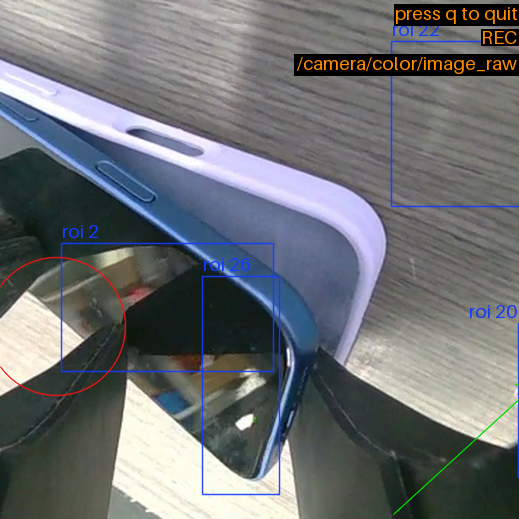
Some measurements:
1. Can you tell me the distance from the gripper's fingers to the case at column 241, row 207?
~1.8 in
